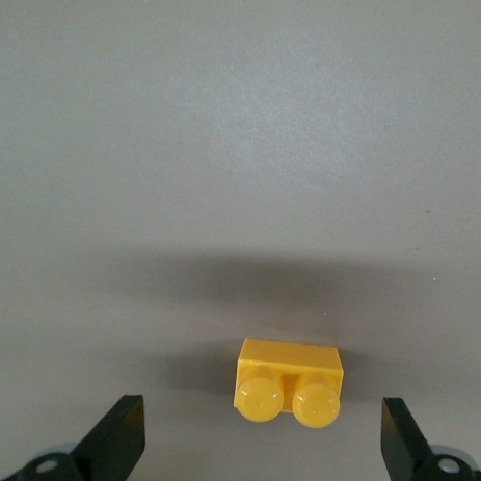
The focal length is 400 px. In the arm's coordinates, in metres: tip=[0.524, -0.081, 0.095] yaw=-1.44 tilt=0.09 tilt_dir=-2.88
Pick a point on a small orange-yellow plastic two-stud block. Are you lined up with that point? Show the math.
Small orange-yellow plastic two-stud block: at (283, 376)
Going straight down, the gripper lands at: (272, 318)
Error right in the image ≈ 0.007 m
Error up in the image ≈ -0.026 m
Image right, in the arm's axes = (cos(yaw), sin(yaw)) = (cos(-1.44), sin(-1.44)) = (0.130, -0.991)
Image up, in the arm's axes = (-sin(yaw), cos(yaw)) = (0.991, 0.130)
Move = error right × image right + error up × image up = 0.007 × (0.130, -0.991) + (-0.026) × (0.991, 0.130) = (-0.025, -0.010) m
Goal = tip + move = (0.524, -0.081) + (-0.025, -0.010) = (0.499, -0.091) m
Length of the move = √((-0.025)² + (-0.010)²) = 0.027 m
Lined up (within 0.02 m)? 0.027 ≥ 0.02, so no
